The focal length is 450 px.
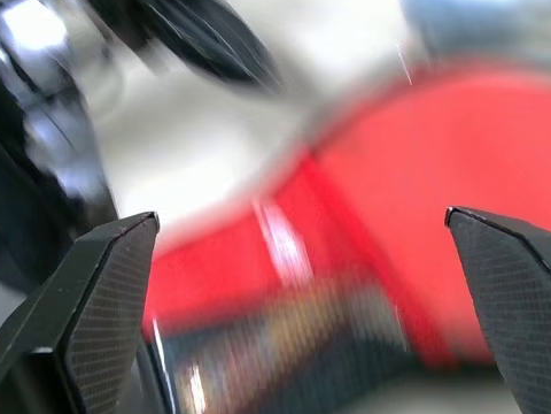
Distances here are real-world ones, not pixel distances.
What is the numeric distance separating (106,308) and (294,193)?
18.3 centimetres

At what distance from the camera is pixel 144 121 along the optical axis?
0.30m

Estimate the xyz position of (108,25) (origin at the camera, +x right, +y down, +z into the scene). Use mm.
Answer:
(-80, -87, 207)

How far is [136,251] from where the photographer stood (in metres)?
0.09

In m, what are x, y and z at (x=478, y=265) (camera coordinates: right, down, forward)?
(0.042, 0.012, 0.096)

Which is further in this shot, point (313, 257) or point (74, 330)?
point (313, 257)

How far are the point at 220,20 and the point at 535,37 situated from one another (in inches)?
7.99

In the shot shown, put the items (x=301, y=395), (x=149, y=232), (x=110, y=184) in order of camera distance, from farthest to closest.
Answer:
(x=110, y=184)
(x=301, y=395)
(x=149, y=232)

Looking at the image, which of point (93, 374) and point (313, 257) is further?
point (313, 257)

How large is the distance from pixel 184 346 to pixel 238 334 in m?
0.03

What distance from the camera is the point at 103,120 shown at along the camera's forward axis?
30.6 cm

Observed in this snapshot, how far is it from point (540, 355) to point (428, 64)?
238mm

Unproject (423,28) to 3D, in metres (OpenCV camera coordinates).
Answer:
(0.096, -0.117, 0.292)

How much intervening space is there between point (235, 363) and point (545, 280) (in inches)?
6.19

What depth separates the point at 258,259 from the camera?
231mm

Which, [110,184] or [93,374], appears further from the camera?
[110,184]

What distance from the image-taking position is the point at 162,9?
190mm

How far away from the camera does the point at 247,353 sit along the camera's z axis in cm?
20.7

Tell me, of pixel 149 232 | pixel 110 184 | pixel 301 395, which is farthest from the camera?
pixel 110 184

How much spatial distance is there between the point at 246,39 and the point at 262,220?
9.5 centimetres

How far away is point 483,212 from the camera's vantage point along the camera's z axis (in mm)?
99

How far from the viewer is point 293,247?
9.14 inches

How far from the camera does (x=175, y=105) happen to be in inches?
11.86
